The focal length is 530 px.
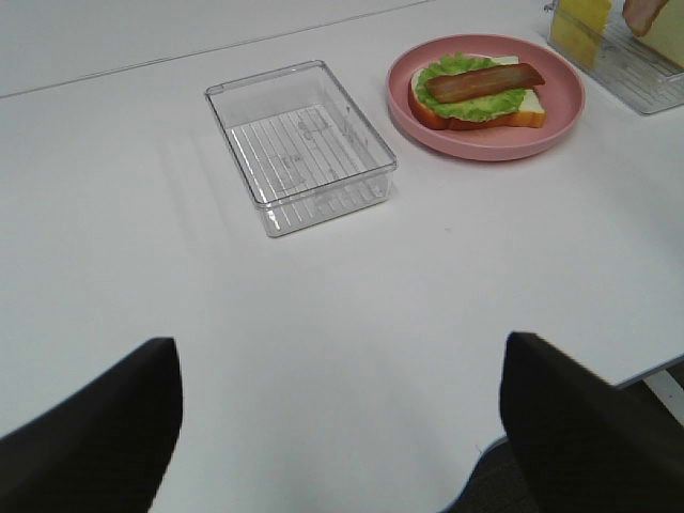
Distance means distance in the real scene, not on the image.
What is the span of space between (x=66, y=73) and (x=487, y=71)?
19.98 inches

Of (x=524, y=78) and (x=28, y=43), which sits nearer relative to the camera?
(x=524, y=78)

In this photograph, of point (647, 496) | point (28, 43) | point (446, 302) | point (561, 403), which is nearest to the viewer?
point (647, 496)

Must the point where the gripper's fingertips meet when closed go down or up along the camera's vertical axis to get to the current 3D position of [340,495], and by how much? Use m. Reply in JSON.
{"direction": "down", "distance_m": 0.132}

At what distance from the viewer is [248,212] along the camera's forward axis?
49.8 cm

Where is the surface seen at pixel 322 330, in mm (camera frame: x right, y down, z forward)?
(-14, 76, 411)

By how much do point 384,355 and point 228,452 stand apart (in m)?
0.128

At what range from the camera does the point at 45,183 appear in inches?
20.83

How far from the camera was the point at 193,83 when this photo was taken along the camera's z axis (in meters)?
0.641

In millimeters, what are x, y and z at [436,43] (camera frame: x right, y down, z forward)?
(115, -227, 633)

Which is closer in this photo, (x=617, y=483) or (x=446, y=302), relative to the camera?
(x=617, y=483)

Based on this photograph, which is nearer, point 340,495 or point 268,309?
point 340,495

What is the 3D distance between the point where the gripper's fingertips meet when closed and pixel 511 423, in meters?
0.039

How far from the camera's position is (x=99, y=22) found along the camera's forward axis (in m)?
0.745

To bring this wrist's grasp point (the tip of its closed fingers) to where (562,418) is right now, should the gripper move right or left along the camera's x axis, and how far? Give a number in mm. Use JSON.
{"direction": "right", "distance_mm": 39}

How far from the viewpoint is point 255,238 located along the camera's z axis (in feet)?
1.560

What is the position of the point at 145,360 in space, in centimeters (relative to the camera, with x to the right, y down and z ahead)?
(-3.7, 2.5, 10.2)

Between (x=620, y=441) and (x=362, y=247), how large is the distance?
391 mm

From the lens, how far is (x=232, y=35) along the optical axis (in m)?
0.714

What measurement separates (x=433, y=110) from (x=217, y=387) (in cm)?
34.9

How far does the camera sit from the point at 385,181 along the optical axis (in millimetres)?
482

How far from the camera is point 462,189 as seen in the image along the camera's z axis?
1.675ft

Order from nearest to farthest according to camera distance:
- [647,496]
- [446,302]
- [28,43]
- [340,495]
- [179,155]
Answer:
1. [647,496]
2. [340,495]
3. [446,302]
4. [179,155]
5. [28,43]

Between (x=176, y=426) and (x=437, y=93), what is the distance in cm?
50.3

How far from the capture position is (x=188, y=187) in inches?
20.53

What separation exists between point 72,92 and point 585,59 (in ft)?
2.003

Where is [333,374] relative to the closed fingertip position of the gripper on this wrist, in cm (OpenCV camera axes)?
(-0.4, 7.2, 26.5)
